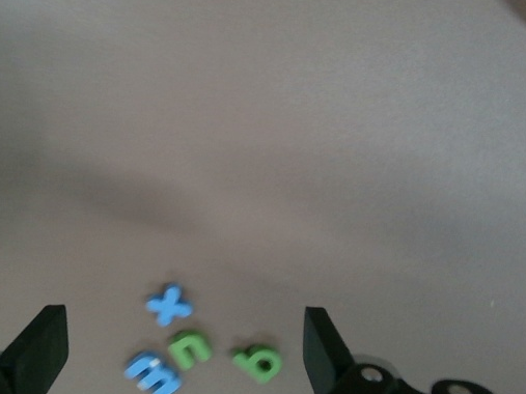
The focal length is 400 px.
The direct distance between the green tailed letter at [257, 362] and the blue e-like letter at [153, 374] works out to 76 millimeters.
The real width of the green n-shaped letter at [190, 347] is roughly 26 millimeters.
The estimated depth of the blue e-like letter at [153, 374] from the camera is 288 millimeters.
